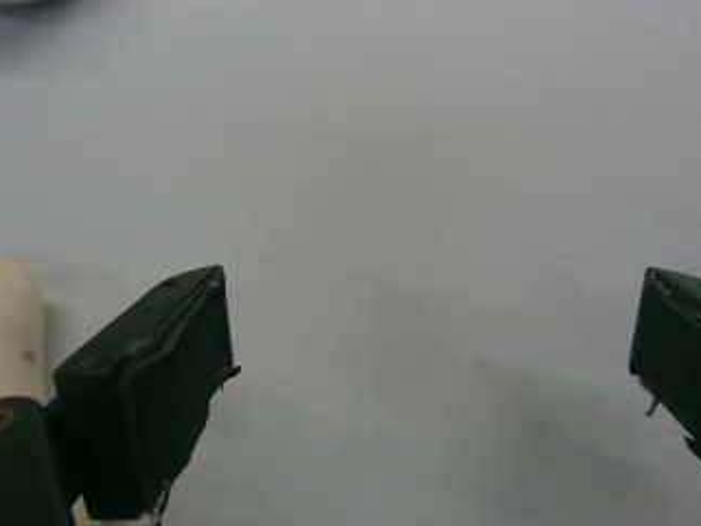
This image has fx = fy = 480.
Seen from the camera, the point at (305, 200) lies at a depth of 16.2 cm.
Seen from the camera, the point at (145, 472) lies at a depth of 6.7 cm.
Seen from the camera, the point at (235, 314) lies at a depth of 14.4 cm.
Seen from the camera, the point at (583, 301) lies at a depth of 13.7 cm.
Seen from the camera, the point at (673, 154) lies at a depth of 15.8 cm.
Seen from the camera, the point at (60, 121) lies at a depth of 19.0 cm.
